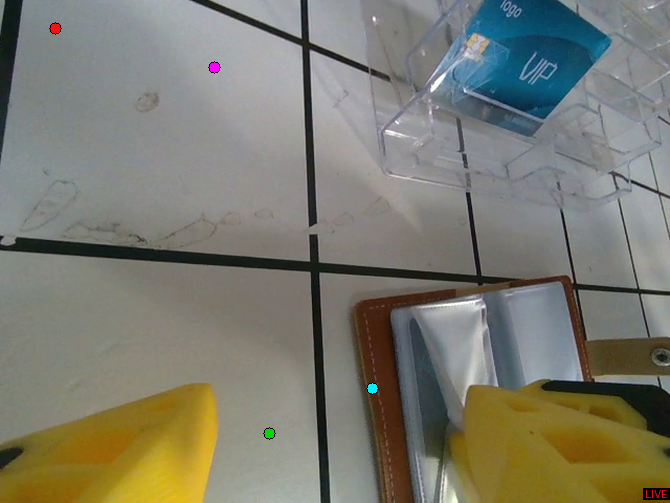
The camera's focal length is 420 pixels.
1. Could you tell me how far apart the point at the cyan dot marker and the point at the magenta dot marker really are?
about 13.5 cm
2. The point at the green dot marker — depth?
about 13.5 cm
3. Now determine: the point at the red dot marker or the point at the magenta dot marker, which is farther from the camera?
the point at the magenta dot marker
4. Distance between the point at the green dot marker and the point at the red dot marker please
about 14.3 cm
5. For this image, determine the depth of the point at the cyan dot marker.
about 15.9 cm
